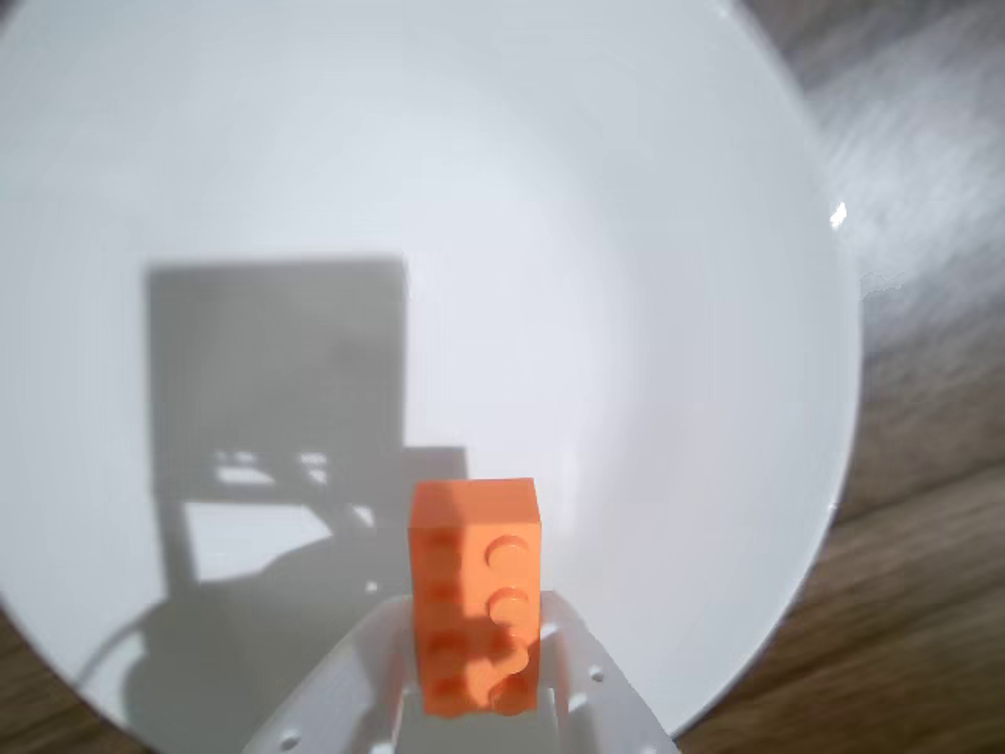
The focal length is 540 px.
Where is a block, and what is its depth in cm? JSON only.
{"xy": [476, 527], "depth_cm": 8.9}
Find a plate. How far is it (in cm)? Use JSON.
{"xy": [339, 252], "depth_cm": 14.0}
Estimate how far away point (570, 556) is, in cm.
12.0
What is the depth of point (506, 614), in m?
0.090
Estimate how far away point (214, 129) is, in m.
0.144
